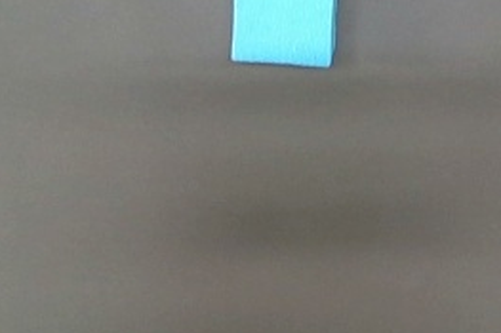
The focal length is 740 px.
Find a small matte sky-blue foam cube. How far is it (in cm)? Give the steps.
Pixel: (284, 23)
Endpoints: (234, 7), (333, 12)
Apparent span = sqrt((333 - 234)^2 + (12 - 7)^2) = 99 px
Physical span ≈ 5.9 cm
Distance = focal length * physical span / apparent span = 740 * 5.9 / 99 = 44.1 cm
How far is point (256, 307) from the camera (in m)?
0.545
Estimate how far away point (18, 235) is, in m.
0.537
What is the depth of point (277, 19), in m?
0.446
